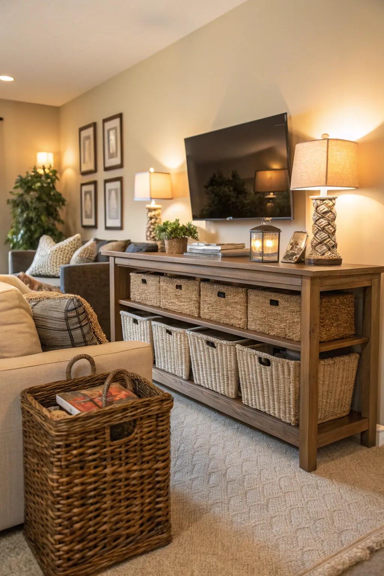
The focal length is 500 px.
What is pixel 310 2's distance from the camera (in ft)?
9.04

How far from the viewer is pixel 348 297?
2.32 metres

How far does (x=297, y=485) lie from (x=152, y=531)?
27.7 inches

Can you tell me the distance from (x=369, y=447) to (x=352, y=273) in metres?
0.85

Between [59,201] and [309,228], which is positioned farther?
[59,201]

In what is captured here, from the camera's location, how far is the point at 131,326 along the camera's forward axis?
3377 millimetres

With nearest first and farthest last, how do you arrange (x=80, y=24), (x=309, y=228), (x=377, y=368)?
(x=377, y=368)
(x=309, y=228)
(x=80, y=24)

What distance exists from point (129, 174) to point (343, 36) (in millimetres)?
2609

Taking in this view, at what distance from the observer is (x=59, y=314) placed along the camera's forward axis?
1770 millimetres

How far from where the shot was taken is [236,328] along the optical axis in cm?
259

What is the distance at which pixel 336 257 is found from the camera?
2.36 meters

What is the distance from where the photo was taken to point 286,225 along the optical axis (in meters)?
3.03

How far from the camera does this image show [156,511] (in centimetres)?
157

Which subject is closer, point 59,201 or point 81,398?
point 81,398

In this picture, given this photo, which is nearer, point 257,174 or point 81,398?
point 81,398

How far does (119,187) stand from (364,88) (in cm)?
292

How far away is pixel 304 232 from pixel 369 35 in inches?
39.7

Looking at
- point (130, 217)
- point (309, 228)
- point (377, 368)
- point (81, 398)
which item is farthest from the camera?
point (130, 217)

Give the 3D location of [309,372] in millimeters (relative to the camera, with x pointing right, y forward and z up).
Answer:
(499, 2127, -356)

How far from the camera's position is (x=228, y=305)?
2.63m

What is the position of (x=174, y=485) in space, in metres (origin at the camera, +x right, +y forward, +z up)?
(-0.07, 2.02, -0.79)

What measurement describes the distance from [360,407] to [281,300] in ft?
2.41

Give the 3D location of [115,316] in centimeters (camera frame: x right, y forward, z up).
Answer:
(-54, 356, -20)
